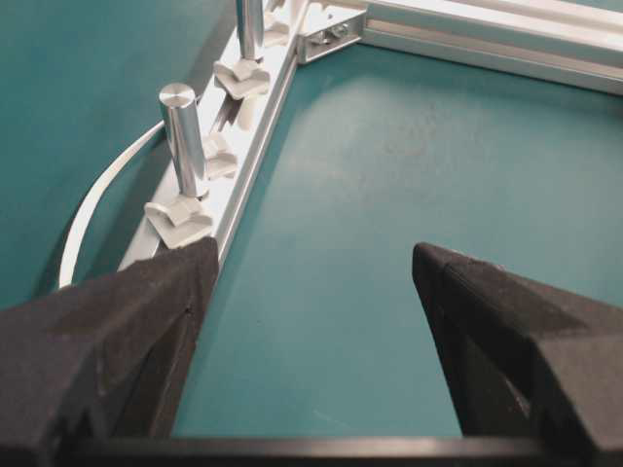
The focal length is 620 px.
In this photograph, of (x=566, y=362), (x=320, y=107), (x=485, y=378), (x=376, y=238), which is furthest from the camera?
(x=320, y=107)

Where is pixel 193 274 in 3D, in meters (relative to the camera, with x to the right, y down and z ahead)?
(-0.024, 0.010, 0.141)

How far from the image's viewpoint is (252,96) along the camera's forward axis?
0.934 ft

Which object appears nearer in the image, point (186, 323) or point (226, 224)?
point (186, 323)

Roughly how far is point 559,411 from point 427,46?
28.0 cm

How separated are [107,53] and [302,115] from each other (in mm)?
114

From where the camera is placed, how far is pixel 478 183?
0.968 feet

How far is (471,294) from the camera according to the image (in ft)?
0.397

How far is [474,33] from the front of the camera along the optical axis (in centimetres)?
32.7

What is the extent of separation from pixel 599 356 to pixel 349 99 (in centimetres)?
24.9

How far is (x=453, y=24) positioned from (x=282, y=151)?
0.378ft

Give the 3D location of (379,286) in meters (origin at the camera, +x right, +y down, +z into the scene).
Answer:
(0.033, 0.024, 0.262)

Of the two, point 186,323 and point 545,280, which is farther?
point 545,280

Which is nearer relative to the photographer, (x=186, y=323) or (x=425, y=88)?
(x=186, y=323)

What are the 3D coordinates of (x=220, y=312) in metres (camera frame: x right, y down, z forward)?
(-0.033, 0.034, 0.252)

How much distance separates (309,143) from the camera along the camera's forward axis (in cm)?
30.5

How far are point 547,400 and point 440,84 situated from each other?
26.5 cm

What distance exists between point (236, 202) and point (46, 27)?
0.563ft

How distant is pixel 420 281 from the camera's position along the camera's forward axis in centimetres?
15.9

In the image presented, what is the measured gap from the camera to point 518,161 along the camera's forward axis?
0.304 metres

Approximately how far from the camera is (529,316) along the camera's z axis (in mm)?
103

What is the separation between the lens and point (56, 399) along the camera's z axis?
0.290ft

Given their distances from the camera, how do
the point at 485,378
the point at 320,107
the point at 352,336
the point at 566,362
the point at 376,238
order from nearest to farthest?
the point at 566,362, the point at 485,378, the point at 352,336, the point at 376,238, the point at 320,107
